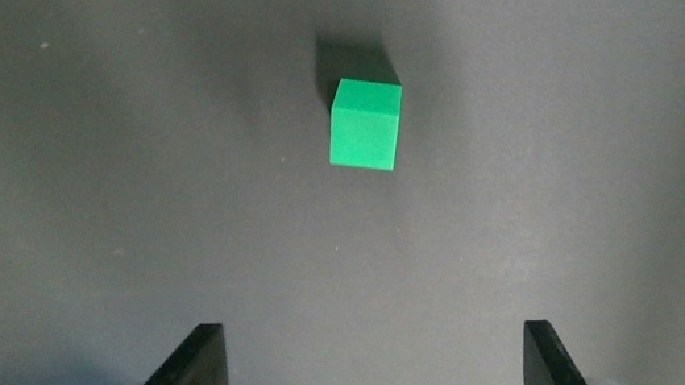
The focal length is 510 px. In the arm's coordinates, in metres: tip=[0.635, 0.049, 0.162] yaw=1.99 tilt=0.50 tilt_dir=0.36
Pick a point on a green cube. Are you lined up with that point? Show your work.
Green cube: at (368, 107)
Where the gripper would land: (394, 145)
Offset right in the picture ≈ -0.013 m
Offset up in the picture ≈ 0.020 m
Picture right, in the arm's axes = (cos(yaw), sin(yaw)) = (cos(1.99), sin(1.99)) = (-0.407, 0.913)
Picture up, in the arm's axes = (-sin(yaw), cos(yaw)) = (-0.913, -0.407)
Move = offset right × picture right + offset up × picture up = -0.013 × (-0.407, 0.913) + 0.020 × (-0.913, -0.407) = (-0.013, -0.020) m
New position = tip + move = (0.635, 0.049) + (-0.013, -0.020) = (0.622, 0.029) m
Distance to move = √((-0.013)² + (-0.020)²) = 0.024 m
Lined up (within 0.02 m)? 0.024 ≥ 0.02, so no
